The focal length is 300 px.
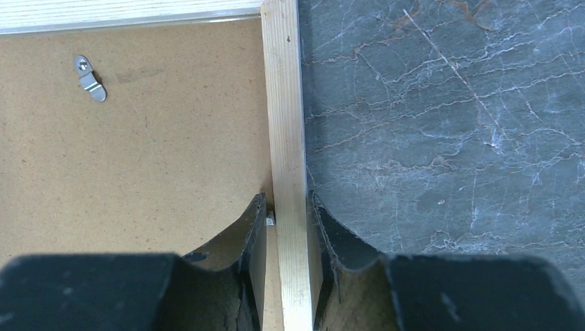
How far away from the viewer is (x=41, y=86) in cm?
14.5

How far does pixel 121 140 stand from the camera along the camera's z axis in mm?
149

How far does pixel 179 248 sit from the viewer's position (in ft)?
0.535

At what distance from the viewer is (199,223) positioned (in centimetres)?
15.9

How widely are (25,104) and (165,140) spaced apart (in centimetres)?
7.2

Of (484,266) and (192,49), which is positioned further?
(192,49)

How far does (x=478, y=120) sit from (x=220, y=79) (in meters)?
0.127

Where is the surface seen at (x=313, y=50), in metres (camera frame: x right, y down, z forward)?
(0.010, -0.055, 0.143)

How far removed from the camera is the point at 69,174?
15.5 centimetres

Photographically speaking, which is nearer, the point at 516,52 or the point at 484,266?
the point at 484,266

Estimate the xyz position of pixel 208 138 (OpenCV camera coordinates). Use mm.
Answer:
(-42, -13, 148)

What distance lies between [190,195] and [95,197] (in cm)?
5.2

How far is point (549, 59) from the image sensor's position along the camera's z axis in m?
0.139

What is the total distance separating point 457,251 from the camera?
6.49 inches

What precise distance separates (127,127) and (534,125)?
0.201 meters

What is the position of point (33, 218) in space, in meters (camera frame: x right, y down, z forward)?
(-0.142, 0.029, 0.162)

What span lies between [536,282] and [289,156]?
0.384 ft

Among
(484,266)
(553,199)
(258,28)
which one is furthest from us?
(553,199)

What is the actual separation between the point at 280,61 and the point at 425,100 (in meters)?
0.073

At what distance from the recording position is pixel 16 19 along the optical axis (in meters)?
0.137

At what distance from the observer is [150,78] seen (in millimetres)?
142

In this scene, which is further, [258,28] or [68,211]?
[68,211]

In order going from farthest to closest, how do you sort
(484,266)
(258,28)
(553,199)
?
(553,199), (258,28), (484,266)
